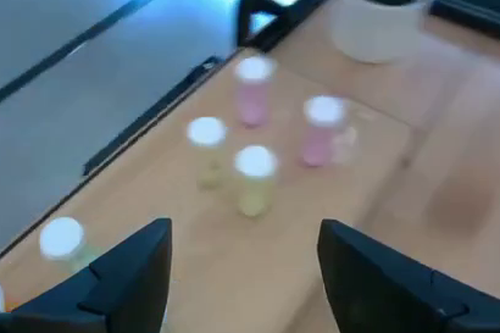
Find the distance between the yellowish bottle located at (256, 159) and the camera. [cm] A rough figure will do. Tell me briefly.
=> Estimated at 27 cm.
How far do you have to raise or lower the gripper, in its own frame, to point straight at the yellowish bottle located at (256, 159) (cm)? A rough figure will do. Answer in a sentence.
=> The up/down offset of the yellowish bottle located at (256, 159) from the tool axis, in gripper coordinates, is 3 cm down.
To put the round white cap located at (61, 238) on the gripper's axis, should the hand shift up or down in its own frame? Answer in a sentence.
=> In gripper coordinates, the vertical direction toward the round white cap located at (61, 238) is down.
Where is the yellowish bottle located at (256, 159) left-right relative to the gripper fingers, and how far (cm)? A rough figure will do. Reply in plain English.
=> For the yellowish bottle located at (256, 159): 2 cm to the right.
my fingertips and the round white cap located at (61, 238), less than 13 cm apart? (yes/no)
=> No
